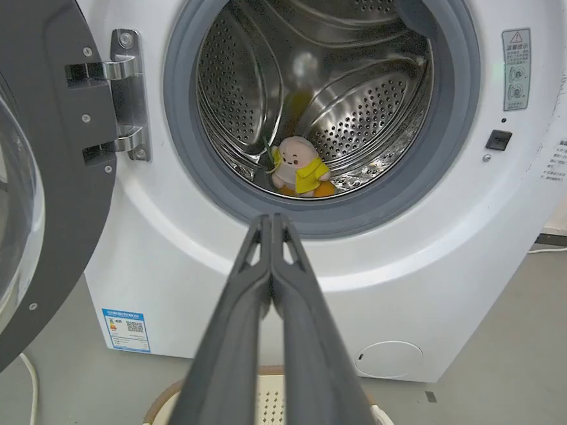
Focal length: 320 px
1. Depth to the surface at column 493, row 111, please. Use inches. Number only.
13.2
2. Give an estimate of the distance between the surface at column 166, row 141 and the surface at column 473, row 285. Use inches. Number only.
17.8
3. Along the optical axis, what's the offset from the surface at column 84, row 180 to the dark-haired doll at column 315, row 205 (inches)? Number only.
no dark-haired doll in view
4. At which pixel can you see a doll, and how far away, in inches?
column 301, row 174, 22.8in
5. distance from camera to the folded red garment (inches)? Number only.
can't see any folded red garment
